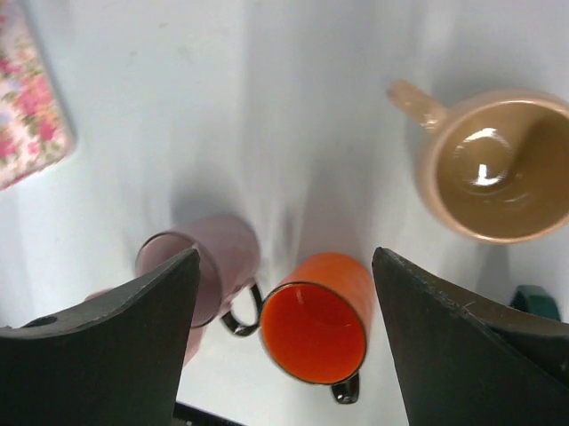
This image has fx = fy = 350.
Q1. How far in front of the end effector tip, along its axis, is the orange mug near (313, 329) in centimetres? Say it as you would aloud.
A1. four centimetres

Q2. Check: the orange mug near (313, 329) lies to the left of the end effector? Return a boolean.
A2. false

